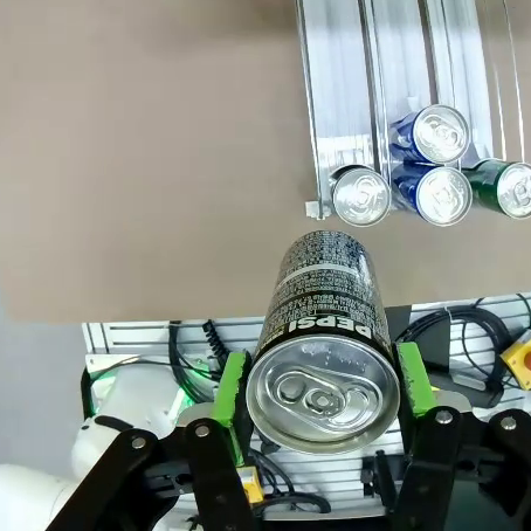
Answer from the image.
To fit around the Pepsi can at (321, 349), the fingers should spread 4.3 centimetres.
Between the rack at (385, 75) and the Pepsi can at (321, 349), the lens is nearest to the Pepsi can.
